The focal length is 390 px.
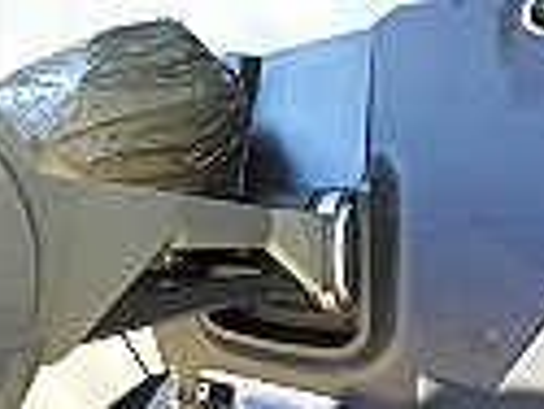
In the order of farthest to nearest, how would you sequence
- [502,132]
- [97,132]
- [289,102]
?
[289,102] → [502,132] → [97,132]

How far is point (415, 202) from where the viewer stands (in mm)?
427

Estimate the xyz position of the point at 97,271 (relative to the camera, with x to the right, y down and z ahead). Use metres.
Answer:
(-0.075, 0.029, 0.165)

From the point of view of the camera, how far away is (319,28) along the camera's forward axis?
0.791m

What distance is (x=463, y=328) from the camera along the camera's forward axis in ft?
1.292

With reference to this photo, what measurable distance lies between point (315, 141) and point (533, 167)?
0.811 feet

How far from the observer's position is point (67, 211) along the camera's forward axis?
0.485 ft

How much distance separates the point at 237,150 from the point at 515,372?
1.174 ft

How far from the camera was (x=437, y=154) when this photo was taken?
1.410ft

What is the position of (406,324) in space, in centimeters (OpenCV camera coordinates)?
(13.5, 12.1, 41.0)

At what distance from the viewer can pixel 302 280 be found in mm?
350

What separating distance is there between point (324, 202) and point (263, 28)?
23.71 inches

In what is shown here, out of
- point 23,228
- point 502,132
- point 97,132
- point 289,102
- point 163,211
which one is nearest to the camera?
point 23,228

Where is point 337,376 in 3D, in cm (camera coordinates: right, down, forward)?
(6.9, 18.5, 42.9)

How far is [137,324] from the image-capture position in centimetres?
19.9

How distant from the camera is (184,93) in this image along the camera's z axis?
15.88 inches

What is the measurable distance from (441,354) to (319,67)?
0.394m

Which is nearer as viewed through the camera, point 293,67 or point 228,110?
point 228,110

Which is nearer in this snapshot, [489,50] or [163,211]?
[163,211]

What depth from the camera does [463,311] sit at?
396 millimetres

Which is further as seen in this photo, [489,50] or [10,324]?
[489,50]

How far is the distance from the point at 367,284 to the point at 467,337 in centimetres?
10.2

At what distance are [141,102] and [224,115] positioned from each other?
9.5 centimetres
